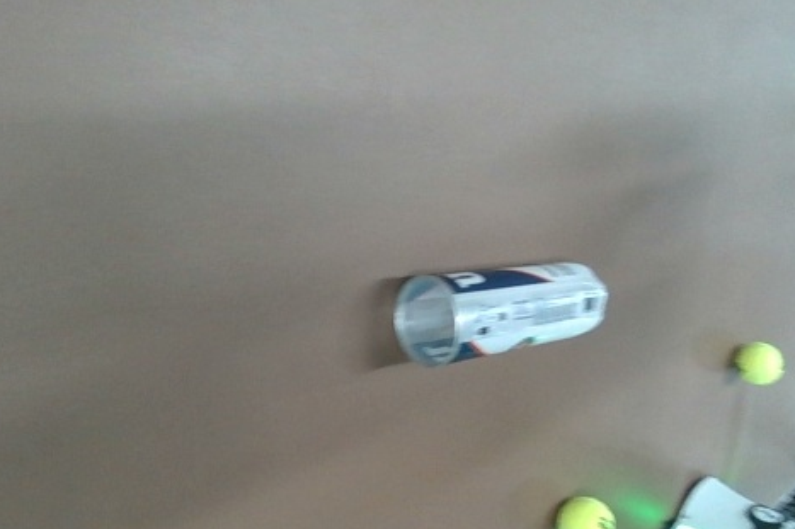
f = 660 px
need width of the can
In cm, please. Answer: about 7.0cm
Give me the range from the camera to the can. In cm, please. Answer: about 52.7cm
